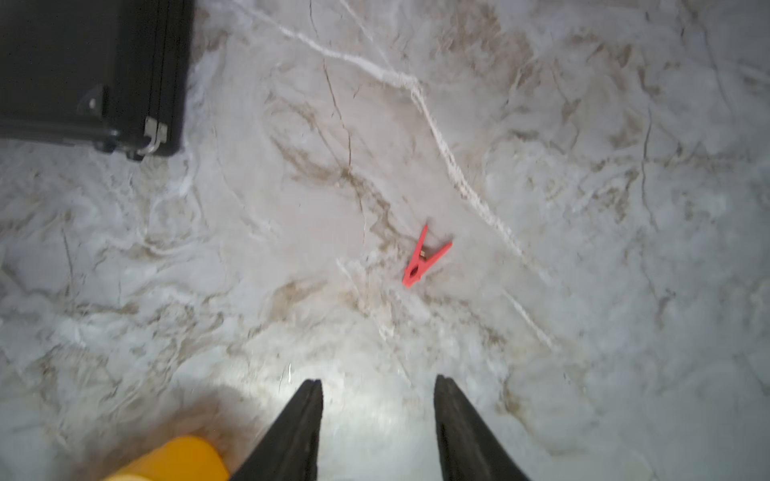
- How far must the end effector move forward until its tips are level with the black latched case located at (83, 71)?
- Roughly 19.2 centimetres.
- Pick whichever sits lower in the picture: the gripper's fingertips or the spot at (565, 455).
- The spot at (565, 455) is lower in the picture.
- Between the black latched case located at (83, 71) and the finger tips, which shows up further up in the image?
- In the image, the black latched case located at (83, 71) appears further up.
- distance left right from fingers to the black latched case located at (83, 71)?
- 24.7 centimetres to the left to line up with the black latched case located at (83, 71).
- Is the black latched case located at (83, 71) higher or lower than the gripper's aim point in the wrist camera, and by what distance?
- About 10.4 centimetres up.
